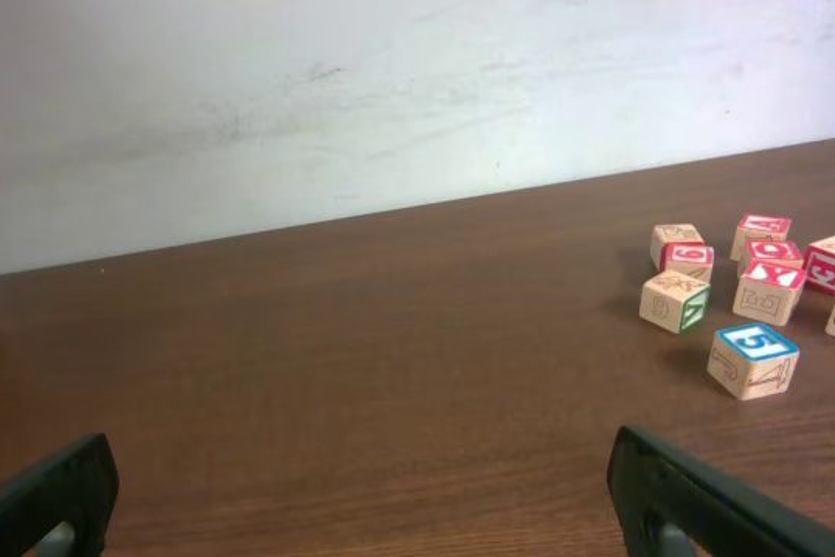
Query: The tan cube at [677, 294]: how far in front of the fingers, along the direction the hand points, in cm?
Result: 23.8cm.
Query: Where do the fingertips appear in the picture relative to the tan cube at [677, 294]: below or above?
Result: Below.
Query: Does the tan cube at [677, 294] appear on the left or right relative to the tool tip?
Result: Right.
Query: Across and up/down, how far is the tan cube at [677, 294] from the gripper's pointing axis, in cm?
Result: Right by 21.6cm / down by 9.0cm.
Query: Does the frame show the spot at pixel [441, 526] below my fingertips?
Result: Yes.
